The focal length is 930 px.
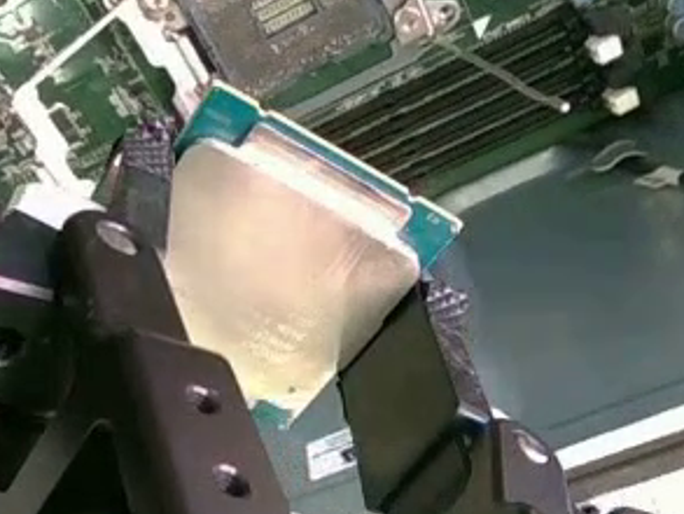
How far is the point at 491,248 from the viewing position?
0.325 m

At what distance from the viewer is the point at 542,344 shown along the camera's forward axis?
0.276 metres

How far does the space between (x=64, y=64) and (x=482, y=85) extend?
0.144 meters

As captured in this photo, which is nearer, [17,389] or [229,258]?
[17,389]

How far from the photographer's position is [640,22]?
330 mm

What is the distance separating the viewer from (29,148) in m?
0.330

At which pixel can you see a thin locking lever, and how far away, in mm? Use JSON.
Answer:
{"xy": [538, 94], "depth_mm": 336}

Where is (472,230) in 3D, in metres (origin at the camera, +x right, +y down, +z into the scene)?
(0.045, -0.009, 0.340)

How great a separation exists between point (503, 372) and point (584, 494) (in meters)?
0.049

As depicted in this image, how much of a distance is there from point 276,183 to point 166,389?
0.061 metres

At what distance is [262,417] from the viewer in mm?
164

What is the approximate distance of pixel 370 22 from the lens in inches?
12.50

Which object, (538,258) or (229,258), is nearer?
(229,258)

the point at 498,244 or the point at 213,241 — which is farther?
the point at 498,244

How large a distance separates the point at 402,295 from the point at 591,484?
0.105 m

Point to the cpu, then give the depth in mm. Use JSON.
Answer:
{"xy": [288, 274], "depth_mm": 147}

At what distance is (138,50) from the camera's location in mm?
316

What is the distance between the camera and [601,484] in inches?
9.09

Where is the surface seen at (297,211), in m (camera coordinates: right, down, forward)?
(-0.007, -0.007, 0.141)
